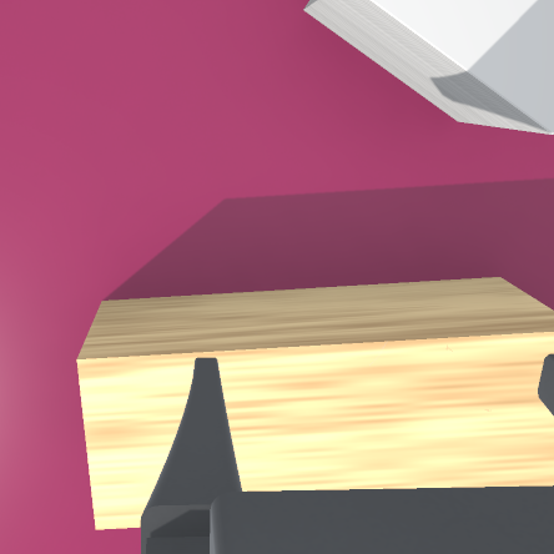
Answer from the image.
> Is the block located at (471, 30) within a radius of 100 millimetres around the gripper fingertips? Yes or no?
Yes
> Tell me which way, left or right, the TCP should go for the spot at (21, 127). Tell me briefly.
That's left.
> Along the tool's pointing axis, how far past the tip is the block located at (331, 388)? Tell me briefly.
42 millimetres in the pointing direction.
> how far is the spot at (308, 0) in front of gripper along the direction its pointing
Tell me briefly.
Around 108 millimetres forward.
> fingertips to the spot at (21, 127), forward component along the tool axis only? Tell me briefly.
Estimated 106 millimetres.
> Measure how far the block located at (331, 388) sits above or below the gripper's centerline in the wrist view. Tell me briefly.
Target offset 29 millimetres down.
